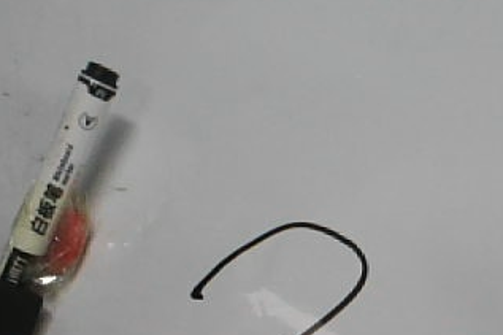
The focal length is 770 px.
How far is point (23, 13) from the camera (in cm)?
40.0
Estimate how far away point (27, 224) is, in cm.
31.2
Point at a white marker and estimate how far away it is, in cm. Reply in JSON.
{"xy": [40, 213], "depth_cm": 31.3}
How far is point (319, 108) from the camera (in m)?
0.29
